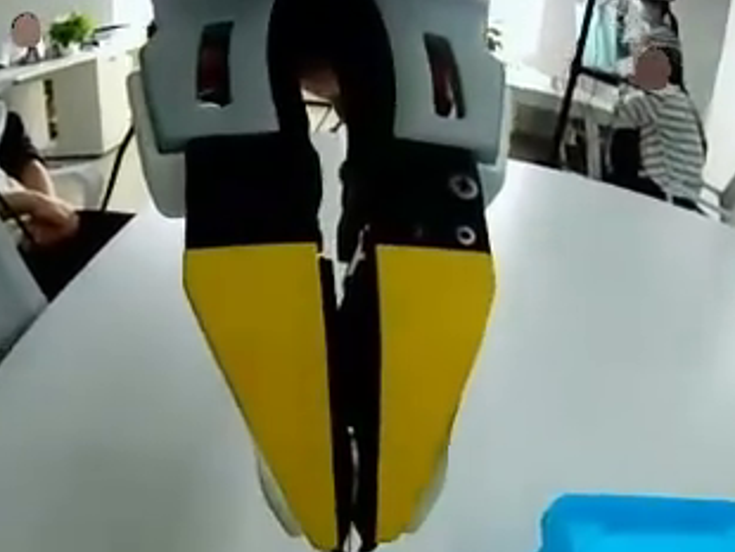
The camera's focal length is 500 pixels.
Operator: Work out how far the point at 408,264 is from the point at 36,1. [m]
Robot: 4.408 metres
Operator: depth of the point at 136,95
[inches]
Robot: 3.4 inches
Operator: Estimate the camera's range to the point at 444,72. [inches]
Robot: 3.9 inches
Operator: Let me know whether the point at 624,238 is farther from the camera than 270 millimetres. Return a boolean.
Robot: true
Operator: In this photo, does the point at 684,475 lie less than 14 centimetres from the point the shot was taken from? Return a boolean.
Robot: false
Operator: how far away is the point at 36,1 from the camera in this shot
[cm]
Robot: 287.9 centimetres
